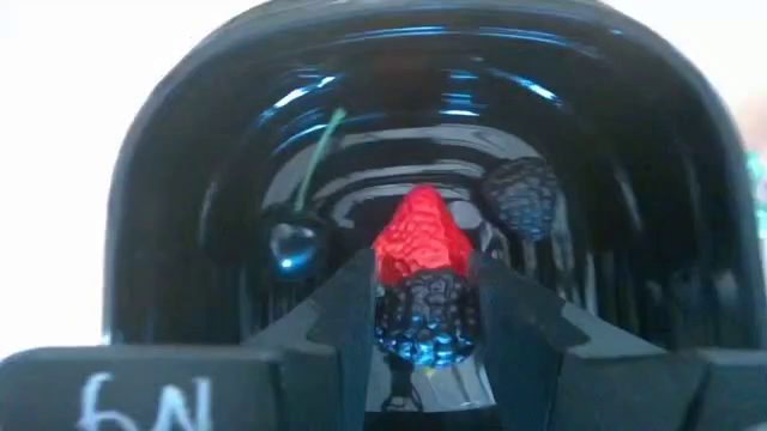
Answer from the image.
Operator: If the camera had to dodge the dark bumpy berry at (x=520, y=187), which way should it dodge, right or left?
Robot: left
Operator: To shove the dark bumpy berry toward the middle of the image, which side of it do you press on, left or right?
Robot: right
